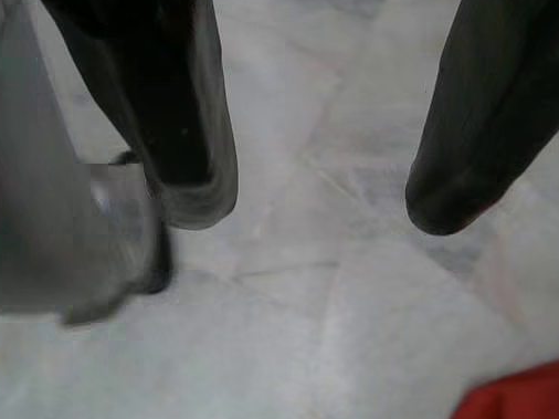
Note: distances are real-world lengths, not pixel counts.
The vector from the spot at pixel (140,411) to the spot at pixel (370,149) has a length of 482mm.
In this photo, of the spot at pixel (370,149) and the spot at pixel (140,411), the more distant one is the spot at pixel (370,149).
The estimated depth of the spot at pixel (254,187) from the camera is 626mm.
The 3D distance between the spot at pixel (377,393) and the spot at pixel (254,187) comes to 333mm.
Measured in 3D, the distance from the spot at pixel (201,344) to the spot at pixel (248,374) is 74mm.
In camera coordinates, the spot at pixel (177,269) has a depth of 593mm.
